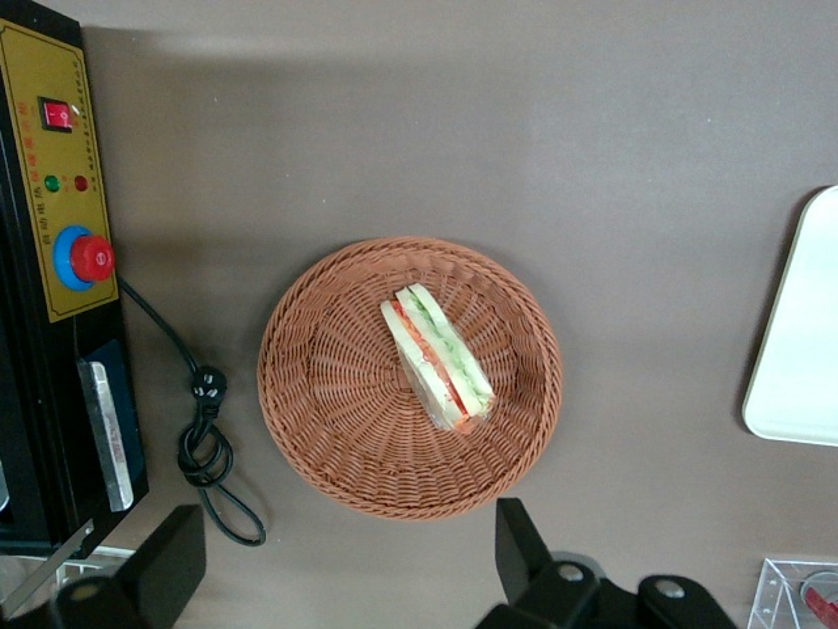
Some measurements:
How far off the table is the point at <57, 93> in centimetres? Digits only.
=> 5.6
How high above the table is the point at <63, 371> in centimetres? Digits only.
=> 11.3
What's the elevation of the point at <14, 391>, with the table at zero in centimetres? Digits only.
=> 15.2
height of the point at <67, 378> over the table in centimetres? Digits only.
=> 11.1
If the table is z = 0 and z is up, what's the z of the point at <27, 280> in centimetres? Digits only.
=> 13.1
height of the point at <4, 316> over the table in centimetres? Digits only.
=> 14.9
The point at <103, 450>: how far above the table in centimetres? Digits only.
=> 10.3
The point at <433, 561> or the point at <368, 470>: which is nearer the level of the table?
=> point at <433, 561>
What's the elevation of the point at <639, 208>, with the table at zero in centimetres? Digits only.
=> 0.0
